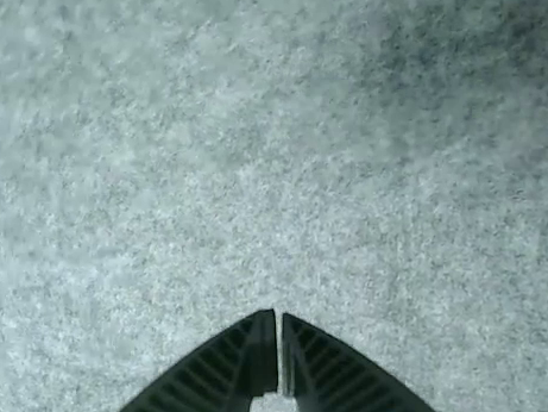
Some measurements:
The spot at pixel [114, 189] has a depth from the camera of 224 millimetres.
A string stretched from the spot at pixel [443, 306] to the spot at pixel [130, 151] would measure 140 millimetres.
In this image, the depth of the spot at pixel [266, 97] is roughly 204 millimetres.
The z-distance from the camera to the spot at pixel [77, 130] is 221 millimetres.
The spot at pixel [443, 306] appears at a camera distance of 210 millimetres.
